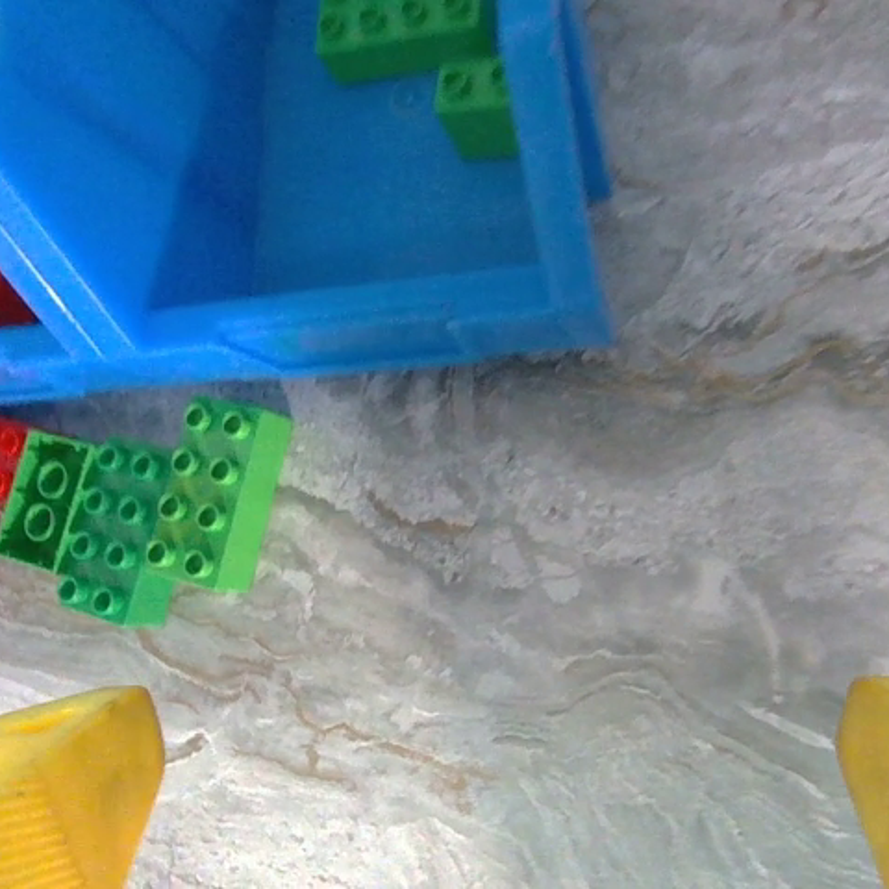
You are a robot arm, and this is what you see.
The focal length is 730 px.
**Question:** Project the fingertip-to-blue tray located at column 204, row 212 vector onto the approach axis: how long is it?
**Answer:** 19.4 centimetres.

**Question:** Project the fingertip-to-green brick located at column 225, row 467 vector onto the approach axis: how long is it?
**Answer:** 15.1 centimetres.

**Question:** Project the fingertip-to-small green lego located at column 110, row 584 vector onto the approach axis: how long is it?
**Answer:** 13.8 centimetres.

